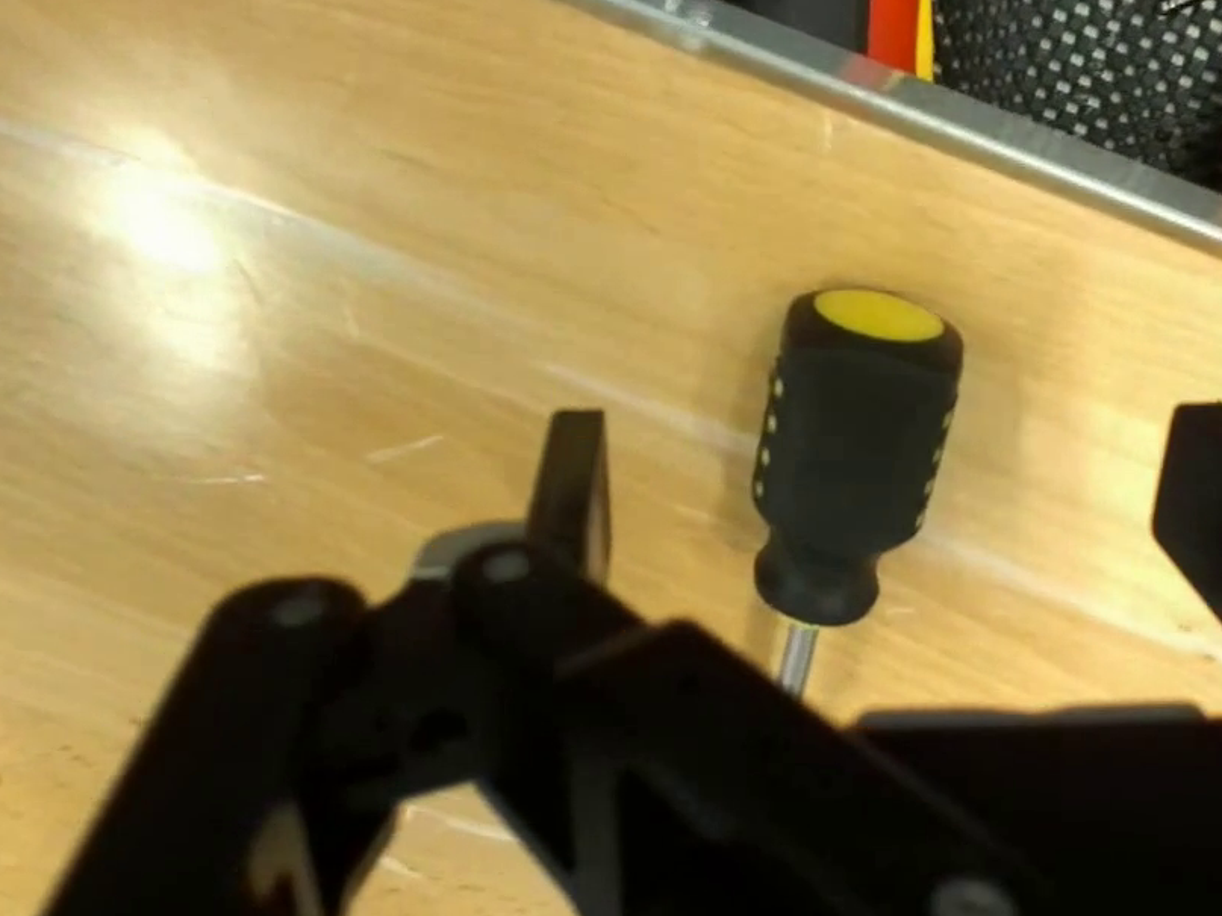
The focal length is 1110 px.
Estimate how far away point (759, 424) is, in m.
0.23
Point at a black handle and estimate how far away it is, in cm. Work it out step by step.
Location: (859, 438)
Endpoints: (753, 475), (925, 509)
Size in the image = √((925 − 753)² + (509 − 475)²) = 175 px
Actual size ≈ 3.2 cm
Distance from the camera = focal length × actual size ÷ size in the image = 1110 × 3.2 ÷ 175 = 20.3 cm
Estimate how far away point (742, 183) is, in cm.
20.7
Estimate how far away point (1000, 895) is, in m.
0.07
